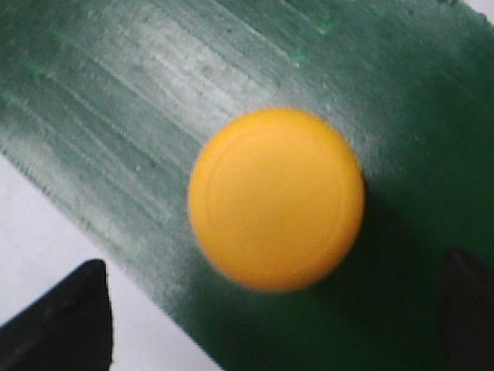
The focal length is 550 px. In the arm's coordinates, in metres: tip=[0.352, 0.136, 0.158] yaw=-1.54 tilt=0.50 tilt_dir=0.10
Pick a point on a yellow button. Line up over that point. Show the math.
Yellow button: at (277, 187)
Going straight down, the gripper lands at: (285, 297)
Offset right in the picture ~ -0.001 m
Offset up in the picture ~ 0.024 m
Picture right, in the arm's axes = (cos(yaw), sin(yaw)) = (cos(-1.54), sin(-1.54)) = (0.031, -1.000)
Picture up, in the arm's axes = (-sin(yaw), cos(yaw)) = (1.000, 0.031)
Move = offset right * picture right + offset up * picture up = -0.001 * (0.031, -1.000) + 0.024 * (1.000, 0.031) = (0.024, 0.002) m
New position = tip + move = (0.352, 0.136) + (0.024, 0.002) = (0.376, 0.138) m
Length of the move = sqrt(0.024**2 + 0.002**2) = 0.024 m
Already lined up (within 0.02 m)? 0.024 >= 0.02, so no
